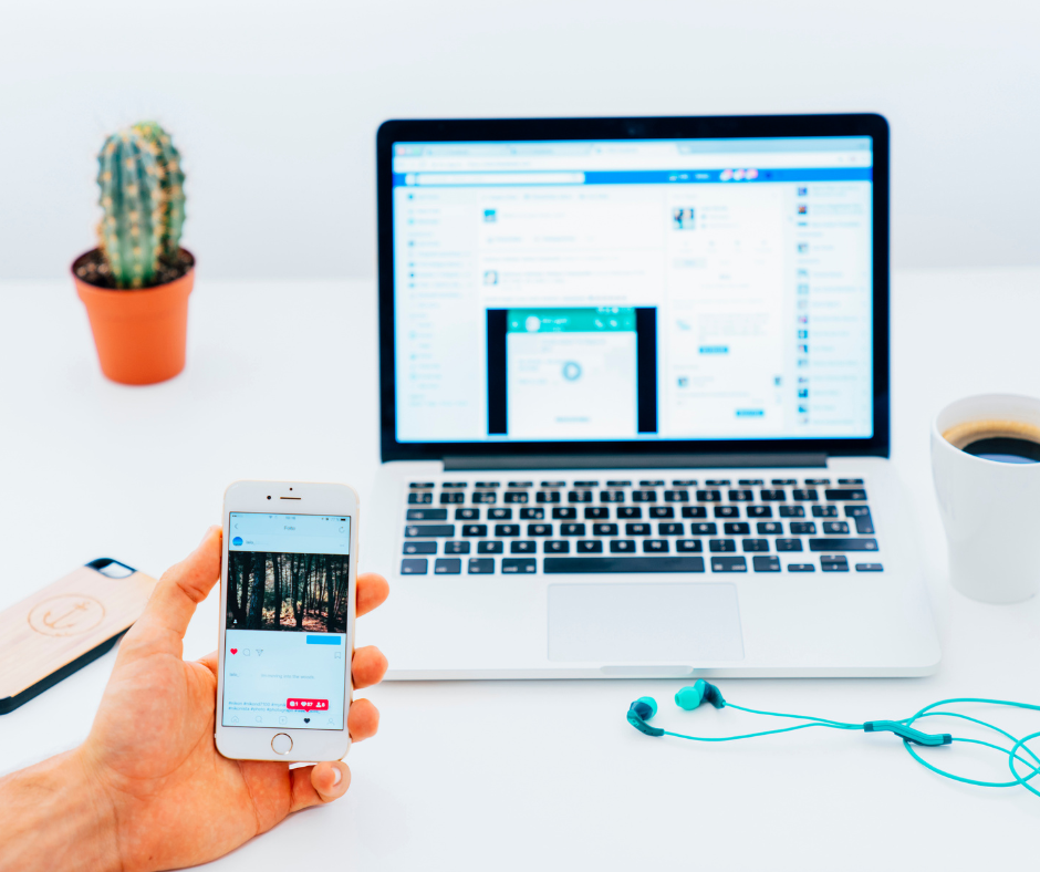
width of the terracotta pot?
0.100m
Which has the lower depth value, the white smartphone near (287, 621) or the laptop?
the white smartphone
width of the laptop?
0.307m
Tell me how far into the scene the terracotta pot sits, measured from the camera.
1.036m
Could you estimate how far the laptop keyboard is from the camera?
0.863m
Can u tell how long the laptop keyboard is
0.266m
What would you say the width of the white smartphone near (287, 621) is?
0.064m
How long is the white smartphone near (287, 621) in actual size?
0.134m
